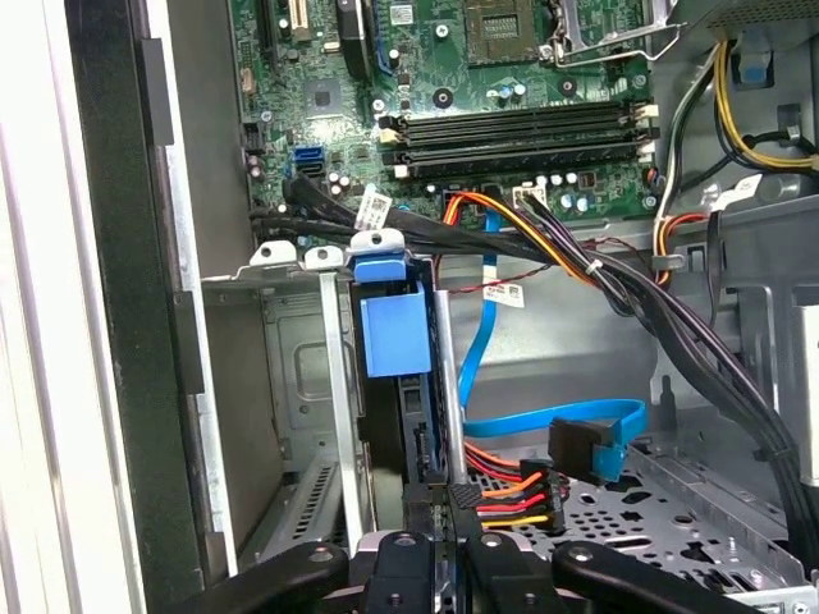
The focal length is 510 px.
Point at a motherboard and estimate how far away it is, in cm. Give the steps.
Position in the image: (413, 101)
Edge pixels: (241, 111), (645, 111)
Apparent span = 645 - 241 = 404 px
True span ≈ 23.6 cm
Distance from the camera = focal length × true span / apparent span = 510 × 23.6 / 404 = 29.8 cm
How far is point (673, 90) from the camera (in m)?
0.313
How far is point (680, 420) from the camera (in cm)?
31.6
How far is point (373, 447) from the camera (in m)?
0.174
